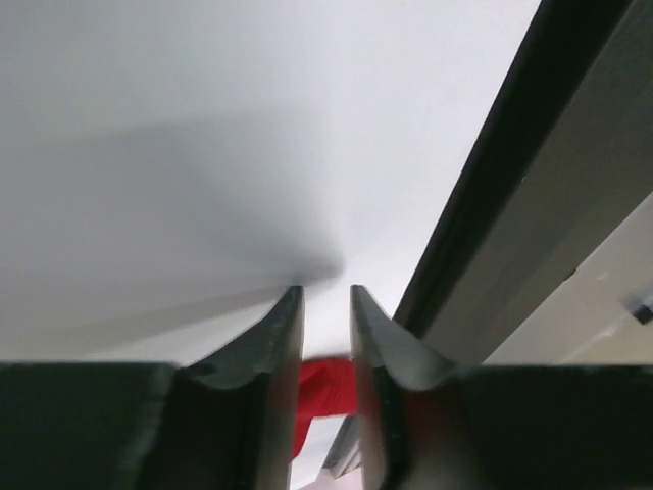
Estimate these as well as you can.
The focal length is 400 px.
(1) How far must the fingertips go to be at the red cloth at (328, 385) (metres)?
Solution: approximately 0.076 metres
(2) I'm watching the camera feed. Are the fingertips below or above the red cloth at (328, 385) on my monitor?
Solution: above
